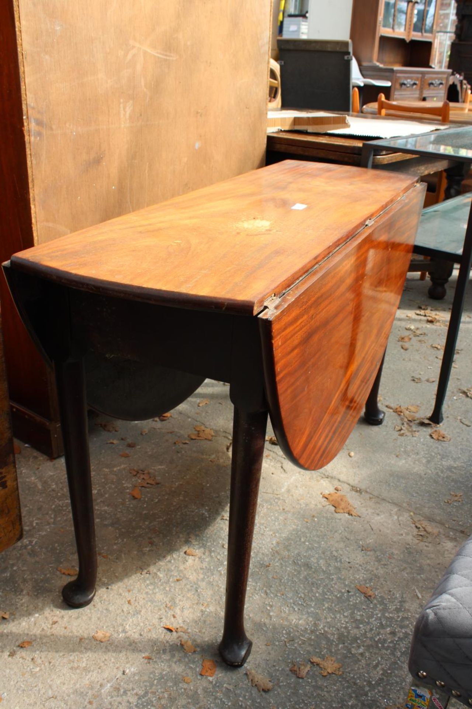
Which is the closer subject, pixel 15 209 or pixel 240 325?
pixel 240 325

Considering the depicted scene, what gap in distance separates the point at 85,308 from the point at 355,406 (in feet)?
2.39

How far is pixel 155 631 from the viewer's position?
4.75ft

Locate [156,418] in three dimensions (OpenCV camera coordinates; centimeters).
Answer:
(-30, 24, 236)

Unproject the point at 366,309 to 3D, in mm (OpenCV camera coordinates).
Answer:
(317, -109, 1544)

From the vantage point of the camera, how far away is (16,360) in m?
2.01

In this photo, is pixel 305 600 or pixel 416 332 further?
pixel 416 332

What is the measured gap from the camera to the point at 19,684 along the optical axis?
1.31 meters

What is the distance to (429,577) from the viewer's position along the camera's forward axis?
1.64 metres

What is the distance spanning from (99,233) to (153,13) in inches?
36.5

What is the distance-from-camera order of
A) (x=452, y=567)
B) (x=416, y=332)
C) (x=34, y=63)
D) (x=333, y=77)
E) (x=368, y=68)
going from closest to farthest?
1. (x=452, y=567)
2. (x=34, y=63)
3. (x=416, y=332)
4. (x=333, y=77)
5. (x=368, y=68)

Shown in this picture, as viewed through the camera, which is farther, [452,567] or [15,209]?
[15,209]

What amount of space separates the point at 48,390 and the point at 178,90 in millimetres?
1028

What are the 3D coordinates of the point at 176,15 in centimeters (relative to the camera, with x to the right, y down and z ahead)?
(-18, -102, 192)

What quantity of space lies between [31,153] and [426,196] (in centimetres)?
361

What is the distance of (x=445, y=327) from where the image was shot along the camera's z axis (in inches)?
132

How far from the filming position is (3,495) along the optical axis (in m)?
1.55

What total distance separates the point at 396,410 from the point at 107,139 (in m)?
1.46

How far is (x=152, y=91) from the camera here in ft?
6.31

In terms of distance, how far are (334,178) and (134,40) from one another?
0.69m

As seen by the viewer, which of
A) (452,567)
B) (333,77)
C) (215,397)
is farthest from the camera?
(333,77)

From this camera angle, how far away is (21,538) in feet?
5.49

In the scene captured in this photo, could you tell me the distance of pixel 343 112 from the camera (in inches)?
151
